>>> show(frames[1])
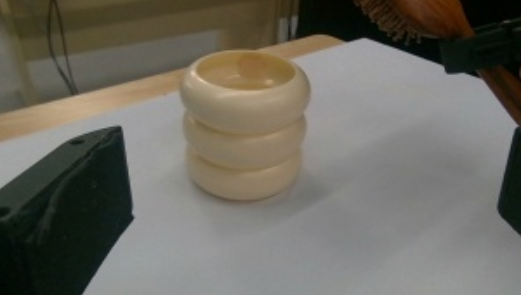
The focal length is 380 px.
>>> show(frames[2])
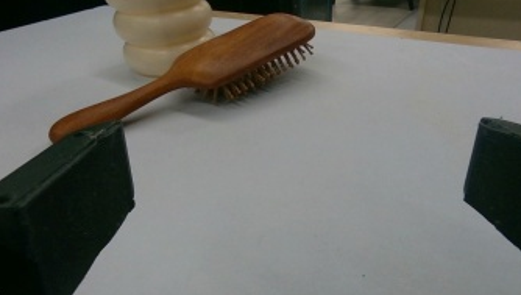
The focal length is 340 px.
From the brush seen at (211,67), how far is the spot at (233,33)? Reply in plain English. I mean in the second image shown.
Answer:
I'd say 2.2 in.
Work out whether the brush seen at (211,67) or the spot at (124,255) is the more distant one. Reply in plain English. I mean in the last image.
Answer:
Farther: the brush seen at (211,67)
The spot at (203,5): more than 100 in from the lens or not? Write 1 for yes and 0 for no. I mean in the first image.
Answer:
0
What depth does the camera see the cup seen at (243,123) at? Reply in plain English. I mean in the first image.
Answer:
Estimated at 10.6 in.
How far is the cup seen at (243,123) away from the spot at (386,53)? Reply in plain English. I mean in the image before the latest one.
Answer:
It's about 16.8 in.
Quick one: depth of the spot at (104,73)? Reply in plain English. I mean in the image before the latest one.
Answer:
About 83.3 in.
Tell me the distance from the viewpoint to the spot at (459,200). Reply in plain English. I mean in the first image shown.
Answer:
Roughly 12.8 in from the viewpoint.
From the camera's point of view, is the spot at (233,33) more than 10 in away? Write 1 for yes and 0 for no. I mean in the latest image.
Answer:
1
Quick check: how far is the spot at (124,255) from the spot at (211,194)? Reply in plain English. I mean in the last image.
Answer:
Close to 2.2 in.
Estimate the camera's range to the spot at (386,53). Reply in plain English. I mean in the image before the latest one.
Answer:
23.9 in, roughly.
